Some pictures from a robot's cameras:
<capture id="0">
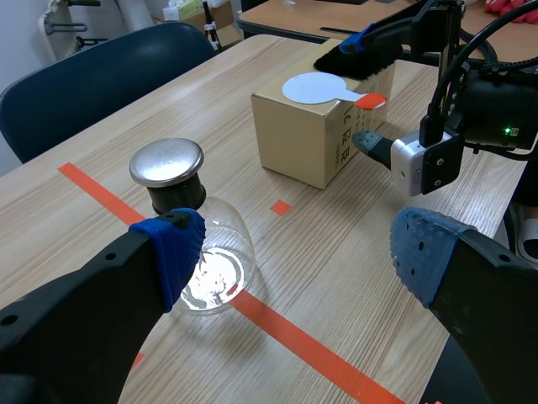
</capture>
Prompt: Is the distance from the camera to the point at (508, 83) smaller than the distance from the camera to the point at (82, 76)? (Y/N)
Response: Y

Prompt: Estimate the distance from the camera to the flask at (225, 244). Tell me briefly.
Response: About 274 millimetres.

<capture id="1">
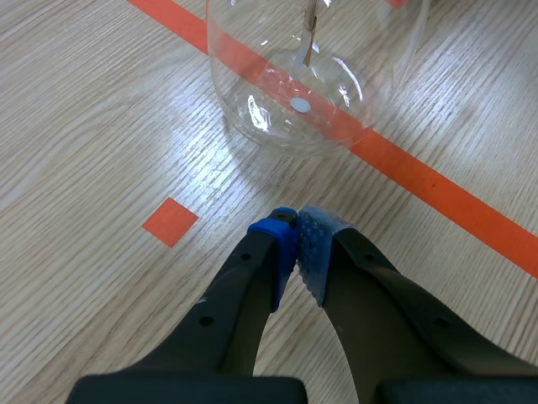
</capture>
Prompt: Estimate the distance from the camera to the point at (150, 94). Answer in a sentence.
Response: The point at (150, 94) sits about 193 millimetres away.

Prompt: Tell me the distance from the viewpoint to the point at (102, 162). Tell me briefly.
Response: Roughly 176 millimetres.

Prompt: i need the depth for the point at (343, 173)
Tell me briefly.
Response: 176 millimetres, roughly.

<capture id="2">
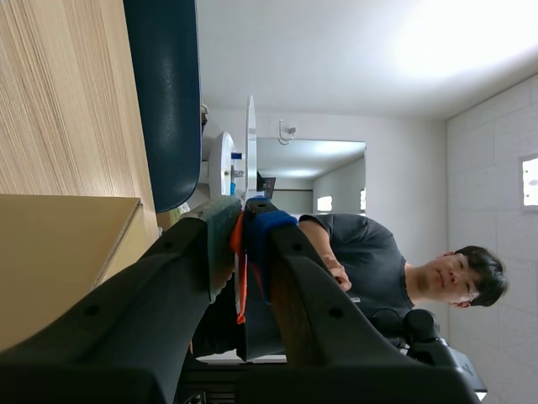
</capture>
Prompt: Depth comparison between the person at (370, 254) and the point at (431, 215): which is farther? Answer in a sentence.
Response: I think the point at (431, 215).

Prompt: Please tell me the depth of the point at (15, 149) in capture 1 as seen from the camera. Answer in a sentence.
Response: It's about 178 millimetres away.

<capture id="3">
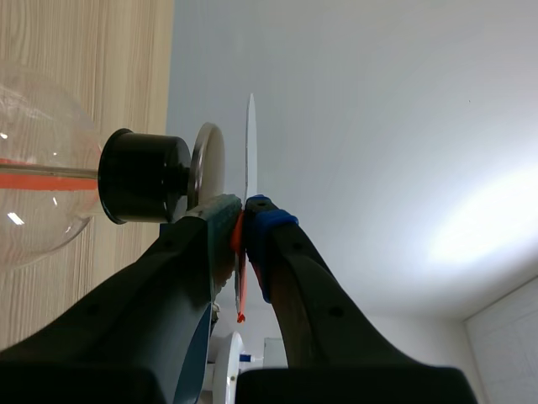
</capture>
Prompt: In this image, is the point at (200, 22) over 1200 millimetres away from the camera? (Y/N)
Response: N

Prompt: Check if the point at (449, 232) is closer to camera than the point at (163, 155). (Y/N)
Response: N

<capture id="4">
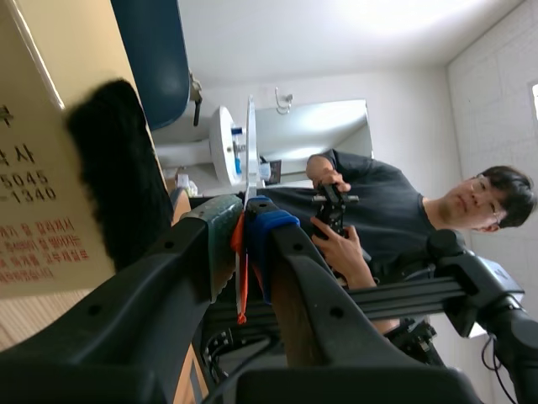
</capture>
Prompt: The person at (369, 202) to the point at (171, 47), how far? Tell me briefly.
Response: Around 691 millimetres.

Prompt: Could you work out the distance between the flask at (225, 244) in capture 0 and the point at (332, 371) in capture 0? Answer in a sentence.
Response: It comes to 133 millimetres.

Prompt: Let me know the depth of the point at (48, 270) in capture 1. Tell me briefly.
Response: Somewhere near 155 millimetres.

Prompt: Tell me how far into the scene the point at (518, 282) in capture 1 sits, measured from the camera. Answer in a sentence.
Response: It's 156 millimetres away.

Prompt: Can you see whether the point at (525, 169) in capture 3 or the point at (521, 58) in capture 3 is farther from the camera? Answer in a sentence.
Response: The point at (525, 169) in capture 3 lies farther out.

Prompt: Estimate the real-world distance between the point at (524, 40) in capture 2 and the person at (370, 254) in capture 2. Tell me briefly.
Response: Best guess: 1345 millimetres.

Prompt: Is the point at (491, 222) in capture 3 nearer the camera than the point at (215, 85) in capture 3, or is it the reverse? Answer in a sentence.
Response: The point at (215, 85) in capture 3 is in front.

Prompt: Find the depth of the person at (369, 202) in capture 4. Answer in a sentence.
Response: It's roughly 993 millimetres from the lens.

